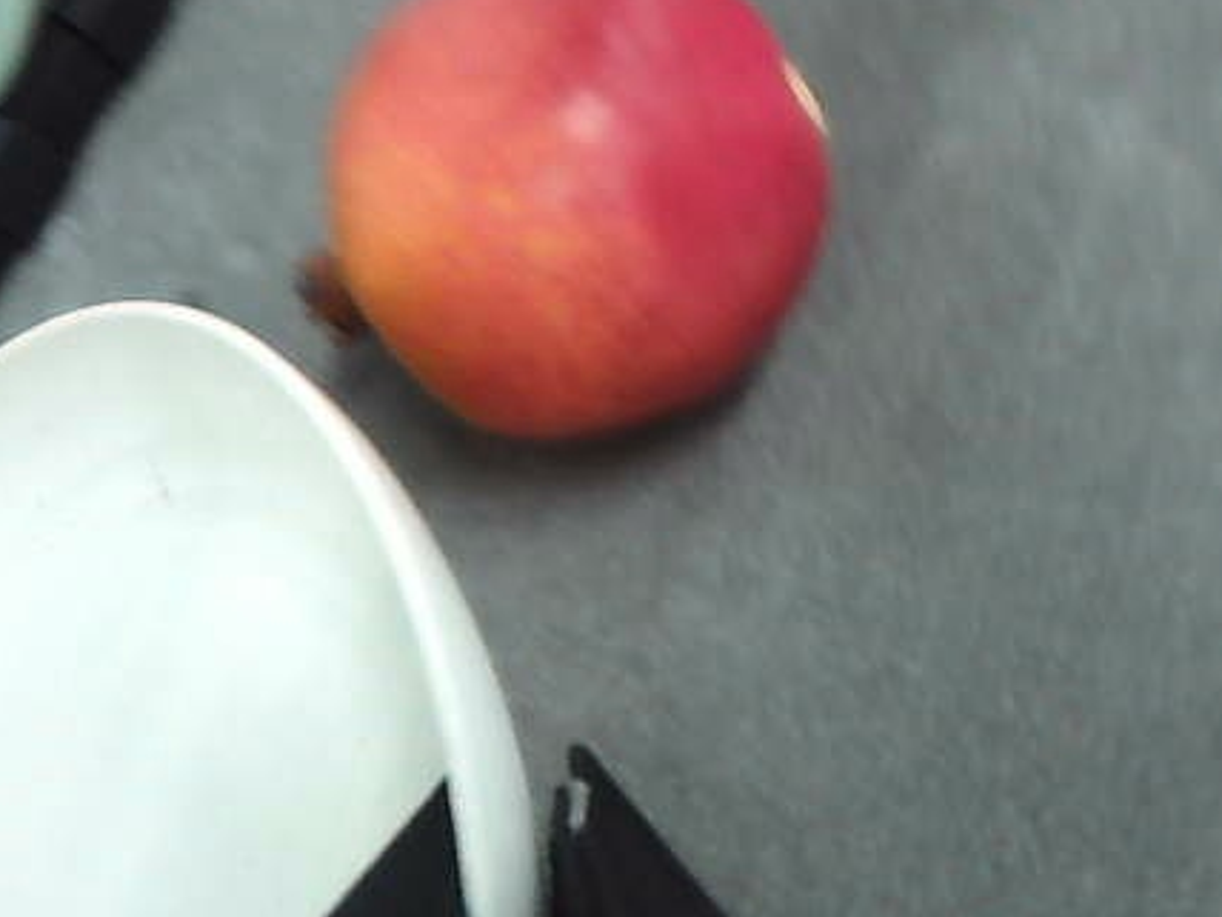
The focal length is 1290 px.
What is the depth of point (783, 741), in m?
0.202
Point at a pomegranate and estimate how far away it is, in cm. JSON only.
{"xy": [581, 184], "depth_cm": 17.7}
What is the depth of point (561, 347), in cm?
18.7
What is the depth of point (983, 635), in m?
0.198
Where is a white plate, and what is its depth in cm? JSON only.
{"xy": [118, 772], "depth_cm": 19.9}
